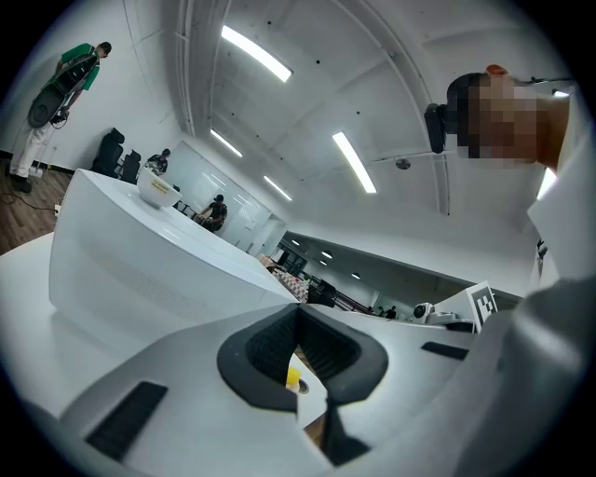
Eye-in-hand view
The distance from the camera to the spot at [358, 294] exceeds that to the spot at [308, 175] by 1.97 metres.
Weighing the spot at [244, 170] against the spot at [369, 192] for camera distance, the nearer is the spot at [369, 192].
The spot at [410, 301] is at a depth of 5.37 metres.
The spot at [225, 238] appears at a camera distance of 4.73 metres.
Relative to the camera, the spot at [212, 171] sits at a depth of 4.28 metres.
